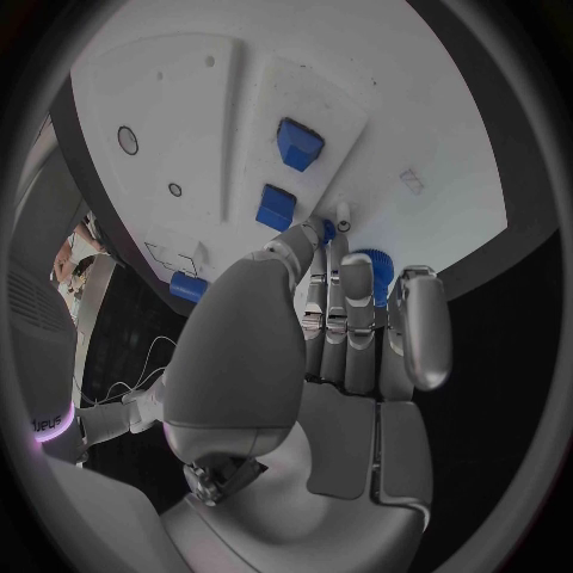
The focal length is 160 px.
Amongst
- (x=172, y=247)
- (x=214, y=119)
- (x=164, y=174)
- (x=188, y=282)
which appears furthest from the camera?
(x=188, y=282)

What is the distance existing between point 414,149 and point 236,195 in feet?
0.404

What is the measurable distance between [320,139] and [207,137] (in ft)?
0.208

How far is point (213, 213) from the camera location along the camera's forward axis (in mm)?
118

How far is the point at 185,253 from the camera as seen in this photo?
154 millimetres

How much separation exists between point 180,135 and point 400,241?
177 mm

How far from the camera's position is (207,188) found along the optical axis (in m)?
0.099

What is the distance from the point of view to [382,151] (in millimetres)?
70

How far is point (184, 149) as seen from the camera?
7.4 centimetres

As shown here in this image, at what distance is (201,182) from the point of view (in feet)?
0.311

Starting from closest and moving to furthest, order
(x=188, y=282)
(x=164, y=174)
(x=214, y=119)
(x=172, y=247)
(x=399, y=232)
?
(x=214, y=119) → (x=164, y=174) → (x=399, y=232) → (x=172, y=247) → (x=188, y=282)

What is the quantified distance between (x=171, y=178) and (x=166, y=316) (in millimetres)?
1446

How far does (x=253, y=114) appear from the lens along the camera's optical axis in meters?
0.068

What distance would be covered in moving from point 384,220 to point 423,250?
0.057 m

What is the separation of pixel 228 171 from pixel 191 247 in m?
0.096

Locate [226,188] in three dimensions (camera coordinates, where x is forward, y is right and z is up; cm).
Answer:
(10.5, -4.6, 5.9)

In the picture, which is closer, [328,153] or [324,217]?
[328,153]

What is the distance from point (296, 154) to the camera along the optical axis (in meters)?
0.061

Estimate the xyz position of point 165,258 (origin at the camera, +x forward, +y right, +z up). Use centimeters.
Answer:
(17.1, -15.9, 3.0)

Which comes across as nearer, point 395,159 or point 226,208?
point 395,159

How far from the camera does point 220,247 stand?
16.9cm

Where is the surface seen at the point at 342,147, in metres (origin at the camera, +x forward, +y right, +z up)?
(0.069, 0.028, 0.058)
